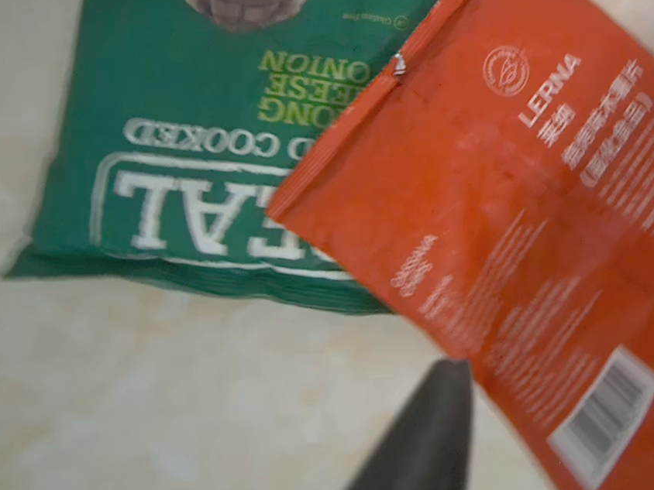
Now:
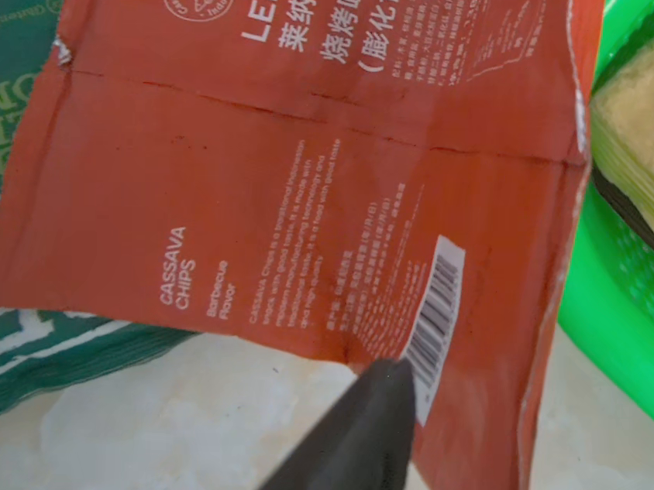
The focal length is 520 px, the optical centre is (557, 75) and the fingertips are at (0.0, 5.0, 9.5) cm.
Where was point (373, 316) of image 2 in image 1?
[525, 369]
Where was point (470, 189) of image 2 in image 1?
out of view
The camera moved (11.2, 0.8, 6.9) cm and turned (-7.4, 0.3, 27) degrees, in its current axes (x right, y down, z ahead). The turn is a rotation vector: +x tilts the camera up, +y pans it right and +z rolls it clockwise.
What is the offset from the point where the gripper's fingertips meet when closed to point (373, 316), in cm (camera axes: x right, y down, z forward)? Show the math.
Match in image 1: (525, 369)
Lens distortion: small
Corrected for the turn = (525, 369) rotated by (7.4, -0.3, -27) degrees = (638, 273)
Shift in x = 638 − 373 = 265 px
Pixels from centre = 638 − 557 = 81 px
Depth = (focal length × move right − pixels from centre × move ahead) / shift = (520 × 11.2 − 81 × 6.9) / 265 = (5824 − 558.9) / 265 = 5265.1 / 265 = 19.9 cm
Right of the camera ≈ -7.0 cm
Down from the camera ≈ 8.6 cm
From the fingertips = (right, down, depth) − fingertips = (-7.0, 8.6, 19.9) − (0.0, 5.0, 9.5) = (-7.0, 3.6, 10.4) cm
Would closing now pinch that exact spot? no
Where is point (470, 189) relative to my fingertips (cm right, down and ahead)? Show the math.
Match in image 1: out of view, so can't triangulate
Depth by eye ≈ 14.9 cm
Right of the camera ≈ -2.5 cm
Down from the camera ≈ 3.1 cm
From the fingertips = (right, down, depth) − fingertips = (-2.5, 3.1, 14.9) − (0.0, 5.0, 9.5) = (-2.5, -1.9, 5.4) cm
Would closing now pinch that exact spot? no
